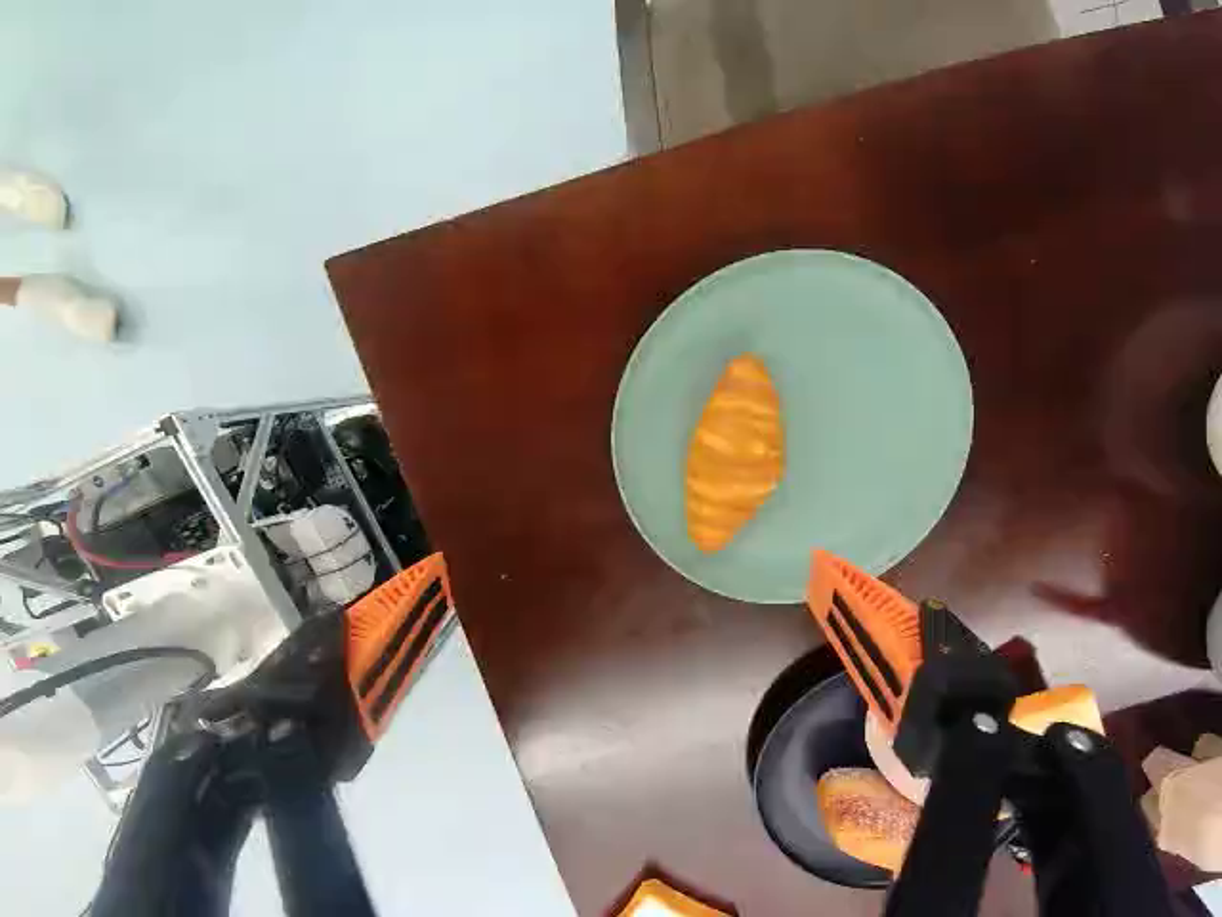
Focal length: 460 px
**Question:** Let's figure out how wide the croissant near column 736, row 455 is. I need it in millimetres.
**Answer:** Roughly 66 mm.

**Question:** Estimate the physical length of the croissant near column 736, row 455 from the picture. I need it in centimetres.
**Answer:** 12.5 cm.

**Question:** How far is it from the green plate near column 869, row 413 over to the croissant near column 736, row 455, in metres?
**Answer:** Around 0.112 m.

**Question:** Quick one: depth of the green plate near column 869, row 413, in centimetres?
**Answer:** I'd estimate 33.4 cm.

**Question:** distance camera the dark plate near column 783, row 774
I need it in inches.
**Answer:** It's about 16.3 in away.

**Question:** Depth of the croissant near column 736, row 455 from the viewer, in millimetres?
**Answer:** Around 308 mm.

